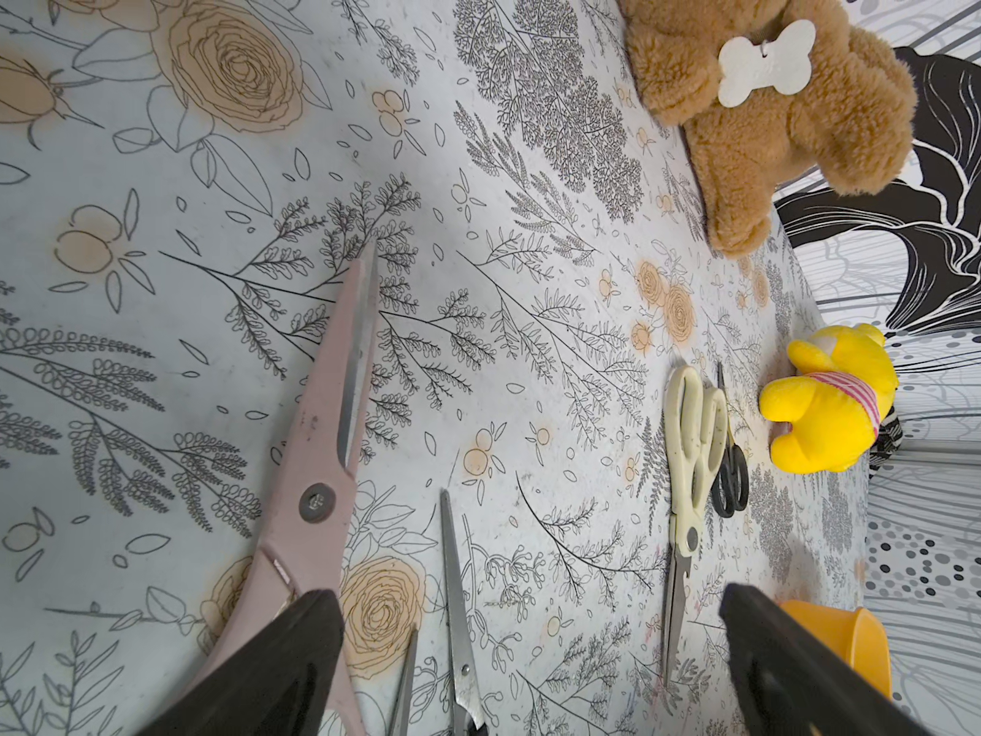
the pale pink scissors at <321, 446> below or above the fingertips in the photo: above
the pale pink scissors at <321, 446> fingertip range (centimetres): 8.1
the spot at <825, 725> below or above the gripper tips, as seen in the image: below
